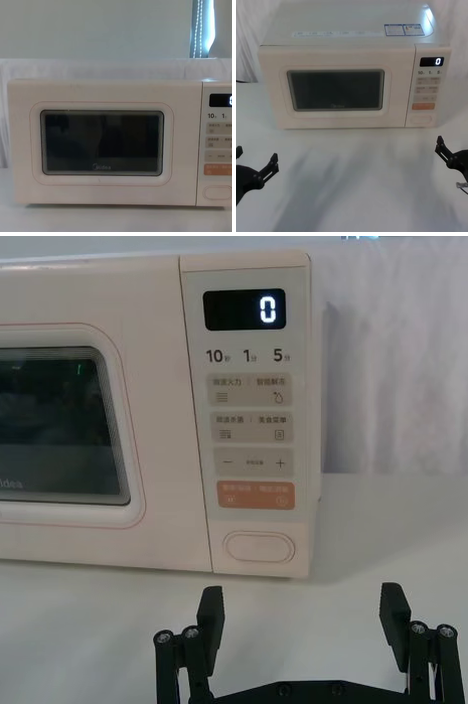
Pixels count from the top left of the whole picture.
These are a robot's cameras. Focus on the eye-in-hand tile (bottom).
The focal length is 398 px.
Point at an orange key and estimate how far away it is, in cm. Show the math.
Location: (255, 496)
Edge pixels: (217, 494), (293, 496)
Size in pixels = sqrt((293 - 217)^2 + (496 - 494)^2) = 76 px
True size ≈ 5.8 cm
Distance = focal length * true size / size in pixels = 398 * 5.8 / 76 = 30.4 cm
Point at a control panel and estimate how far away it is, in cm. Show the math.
Location: (251, 422)
Edge pixels: (244, 259), (268, 561)
Size in pixels = sqrt((268 - 244)^2 + (561 - 259)^2) = 303 px
True size ≈ 21.8 cm
Distance = focal length * true size / size in pixels = 398 * 21.8 / 303 = 28.6 cm
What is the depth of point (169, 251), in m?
0.77
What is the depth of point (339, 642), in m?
0.28
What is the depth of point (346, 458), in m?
0.63
